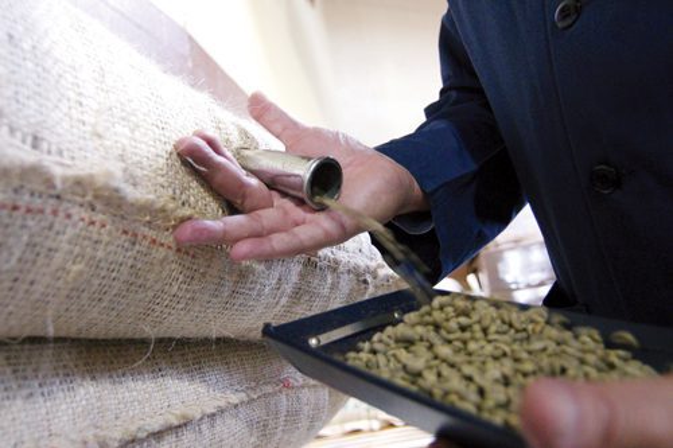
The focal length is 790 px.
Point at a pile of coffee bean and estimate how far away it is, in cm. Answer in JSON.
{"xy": [489, 353], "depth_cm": 51.6}
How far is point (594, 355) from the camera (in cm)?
49.8
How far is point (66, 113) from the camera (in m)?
0.480
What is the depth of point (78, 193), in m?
0.467
